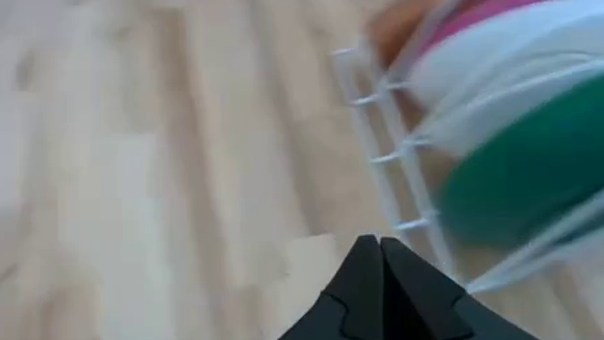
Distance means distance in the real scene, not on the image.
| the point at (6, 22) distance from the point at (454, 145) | 0.423 metres |
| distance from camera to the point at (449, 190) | 0.286 metres |
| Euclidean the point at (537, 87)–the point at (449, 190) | 0.085 metres |
